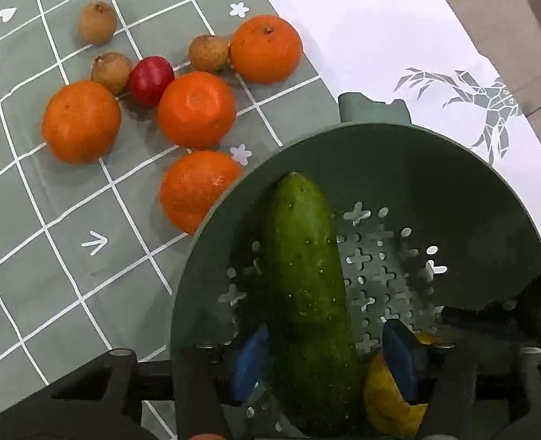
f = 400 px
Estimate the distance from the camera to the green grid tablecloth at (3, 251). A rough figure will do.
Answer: 20 cm
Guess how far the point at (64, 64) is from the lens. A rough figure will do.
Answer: 22 cm
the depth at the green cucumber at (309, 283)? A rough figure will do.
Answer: 18 cm
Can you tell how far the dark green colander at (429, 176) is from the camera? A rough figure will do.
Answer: 19 cm
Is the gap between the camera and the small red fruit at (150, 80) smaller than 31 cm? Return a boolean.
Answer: true
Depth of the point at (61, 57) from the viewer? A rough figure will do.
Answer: 22 cm
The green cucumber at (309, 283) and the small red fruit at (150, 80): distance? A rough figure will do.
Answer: 14 cm
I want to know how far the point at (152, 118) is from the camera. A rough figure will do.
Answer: 23 cm
